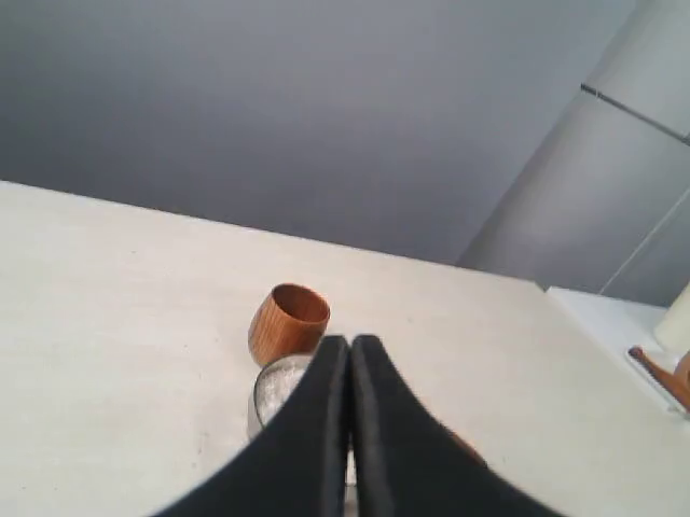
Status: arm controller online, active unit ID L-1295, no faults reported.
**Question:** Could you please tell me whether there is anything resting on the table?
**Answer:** Yes, there is.

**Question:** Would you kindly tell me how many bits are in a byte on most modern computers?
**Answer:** Eight bits

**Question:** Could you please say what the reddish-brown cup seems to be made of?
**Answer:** It seems to be made of metal, possibly copper.

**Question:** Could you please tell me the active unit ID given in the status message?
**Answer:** L-1295

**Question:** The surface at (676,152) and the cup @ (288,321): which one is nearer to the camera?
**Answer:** It looks like the cup @ (288,321) is nearer.

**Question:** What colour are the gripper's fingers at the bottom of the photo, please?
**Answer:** The gripper's fingers are black.

